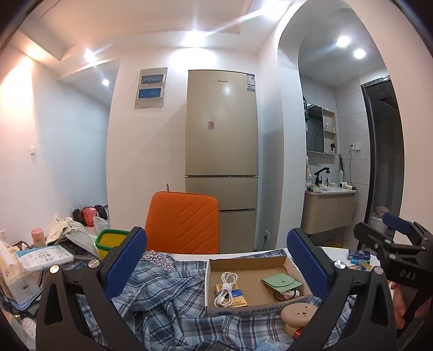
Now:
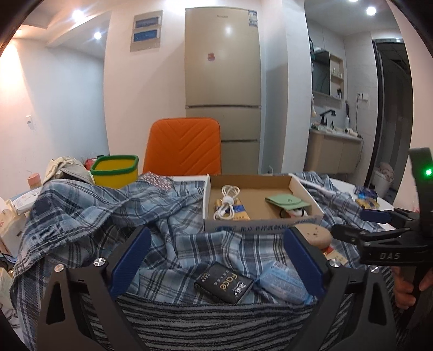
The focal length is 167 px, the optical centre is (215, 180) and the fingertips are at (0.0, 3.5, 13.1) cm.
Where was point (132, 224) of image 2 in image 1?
[143, 308]
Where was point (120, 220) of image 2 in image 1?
[133, 306]
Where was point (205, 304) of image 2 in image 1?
out of view
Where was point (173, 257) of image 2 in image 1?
[180, 336]
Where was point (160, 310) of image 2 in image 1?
out of view
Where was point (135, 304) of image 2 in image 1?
out of view
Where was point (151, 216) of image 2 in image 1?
[158, 300]
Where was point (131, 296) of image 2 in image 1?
out of view
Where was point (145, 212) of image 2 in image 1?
[152, 295]
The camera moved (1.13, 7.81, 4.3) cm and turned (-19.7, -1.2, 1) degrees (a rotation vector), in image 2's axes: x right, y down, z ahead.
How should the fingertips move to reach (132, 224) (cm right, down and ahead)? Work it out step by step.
Match in image 1: (143, 308)
Lens distortion: too large to triangulate
Estimated depth ≈ 23.4 cm
Right of the camera ≈ -13.1 cm
Down from the camera ≈ 7.0 cm
From the fingertips = (right, down, depth) - fingertips = (-13.1, 7.0, 23.4) - (0.0, 3.5, 13.1) = (-13.1, 3.5, 10.3) cm
Between the fingers? no
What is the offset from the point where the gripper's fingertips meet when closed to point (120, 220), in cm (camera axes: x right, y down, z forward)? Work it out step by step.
Match in image 1: (133, 306)
Lens distortion: too large to triangulate
Estimated depth ≈ 21.6 cm
Right of the camera ≈ -14.3 cm
Down from the camera ≈ 6.0 cm
From the fingertips = (right, down, depth) - fingertips = (-14.3, 6.0, 21.6) - (0.0, 3.5, 13.1) = (-14.3, 2.5, 8.5) cm
Between the fingers? no
